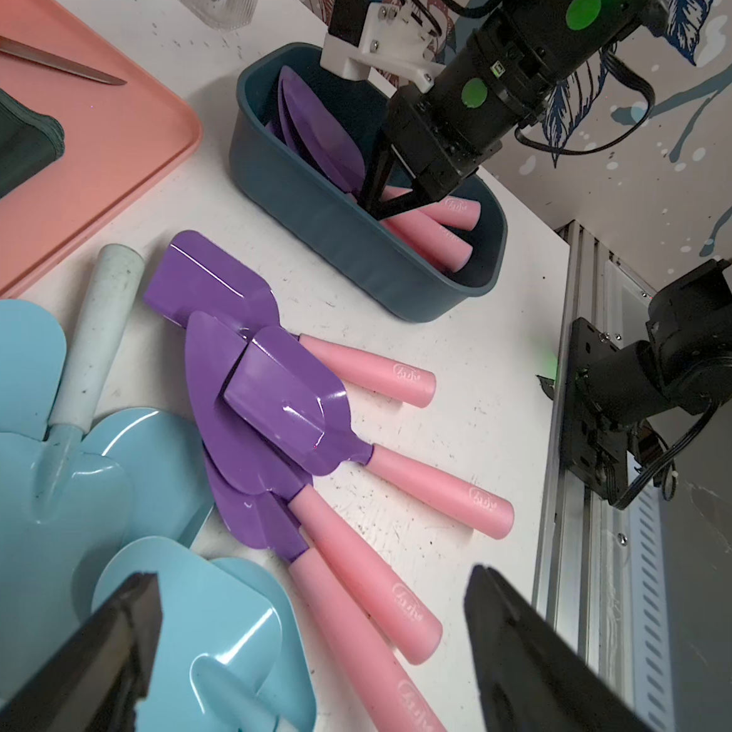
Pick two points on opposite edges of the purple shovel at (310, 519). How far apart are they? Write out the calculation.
Real span ≈ 19.6 cm
Edge pixels: (186, 339), (407, 659)
Apparent span = √((407 − 186)² + (659 − 339)²) = 389 px
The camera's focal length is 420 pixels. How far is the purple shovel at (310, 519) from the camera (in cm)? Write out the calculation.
Distance from the camera = focal length × real span / apparent span = 420 × 19.6 / 389 = 21.2 cm
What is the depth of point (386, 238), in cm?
29.9
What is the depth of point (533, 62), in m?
0.235
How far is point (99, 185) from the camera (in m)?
0.286
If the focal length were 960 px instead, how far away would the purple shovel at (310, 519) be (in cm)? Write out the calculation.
Distance from the camera = focal length × real span / apparent span = 960 × 19.6 / 389 = 48.4 cm
